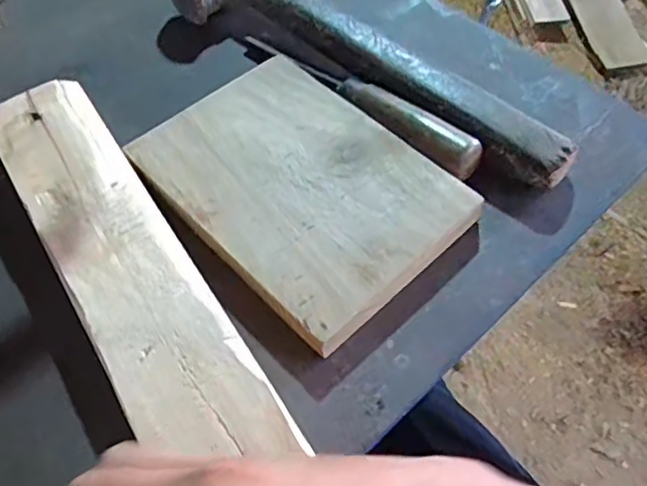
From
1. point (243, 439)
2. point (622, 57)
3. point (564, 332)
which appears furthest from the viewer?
point (622, 57)

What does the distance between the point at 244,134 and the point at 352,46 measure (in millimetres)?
109

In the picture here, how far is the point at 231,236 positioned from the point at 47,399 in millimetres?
144

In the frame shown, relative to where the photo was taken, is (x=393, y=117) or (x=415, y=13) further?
(x=415, y=13)

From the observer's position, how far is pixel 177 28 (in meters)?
0.537

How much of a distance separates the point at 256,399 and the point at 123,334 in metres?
0.086

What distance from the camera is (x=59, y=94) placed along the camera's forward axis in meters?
0.451

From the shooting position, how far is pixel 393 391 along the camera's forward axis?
1.175 feet

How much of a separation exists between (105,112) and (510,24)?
1449 mm

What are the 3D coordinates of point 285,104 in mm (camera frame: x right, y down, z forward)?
(-28, -100, 451)

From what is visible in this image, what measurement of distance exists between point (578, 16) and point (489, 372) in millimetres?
1046

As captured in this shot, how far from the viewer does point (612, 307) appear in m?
1.202

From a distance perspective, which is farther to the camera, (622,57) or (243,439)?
(622,57)

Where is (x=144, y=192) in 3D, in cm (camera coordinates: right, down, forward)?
(-11.9, -3.3, 41.2)

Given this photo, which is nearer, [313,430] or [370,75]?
[313,430]

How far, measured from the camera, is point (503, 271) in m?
0.395

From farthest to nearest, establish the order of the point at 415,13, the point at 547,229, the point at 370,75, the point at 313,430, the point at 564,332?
the point at 564,332 → the point at 415,13 → the point at 370,75 → the point at 547,229 → the point at 313,430

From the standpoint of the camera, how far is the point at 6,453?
1.130 ft

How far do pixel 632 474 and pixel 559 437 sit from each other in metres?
0.123

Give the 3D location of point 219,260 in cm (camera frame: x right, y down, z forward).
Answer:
(-6.7, 1.1, 39.9)

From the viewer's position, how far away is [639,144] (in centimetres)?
44.7

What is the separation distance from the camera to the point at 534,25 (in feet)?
5.289

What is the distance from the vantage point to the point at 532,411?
1.096 metres
